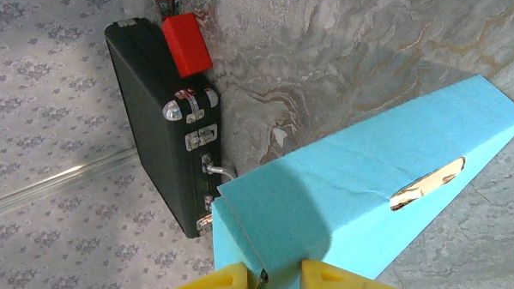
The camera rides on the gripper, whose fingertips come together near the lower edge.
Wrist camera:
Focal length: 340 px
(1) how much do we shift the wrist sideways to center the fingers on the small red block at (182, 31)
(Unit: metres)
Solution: left by 0.097 m
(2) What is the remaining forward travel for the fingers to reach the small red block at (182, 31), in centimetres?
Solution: 30.0 cm
